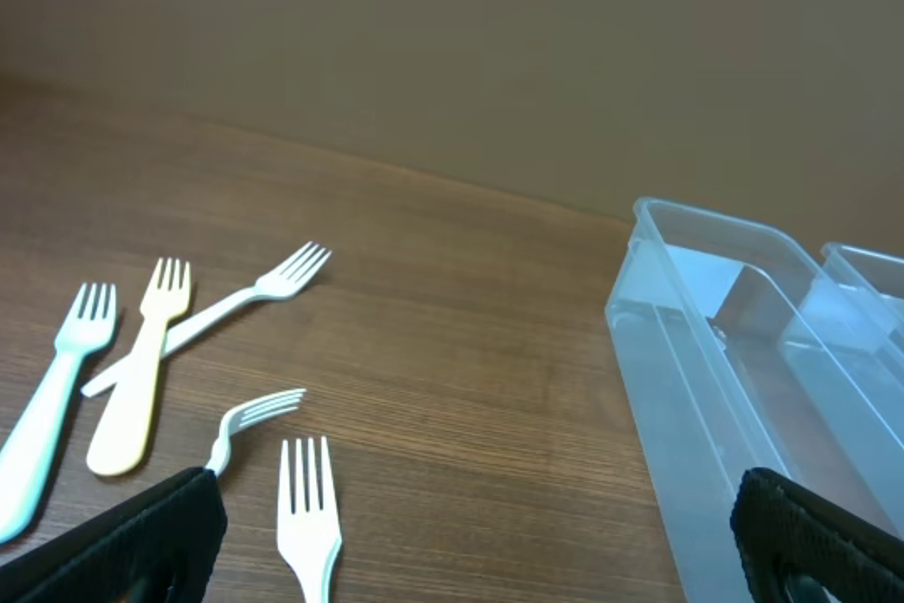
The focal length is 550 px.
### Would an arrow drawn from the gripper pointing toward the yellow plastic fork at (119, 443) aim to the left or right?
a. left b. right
a

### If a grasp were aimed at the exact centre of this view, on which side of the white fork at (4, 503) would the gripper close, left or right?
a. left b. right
b

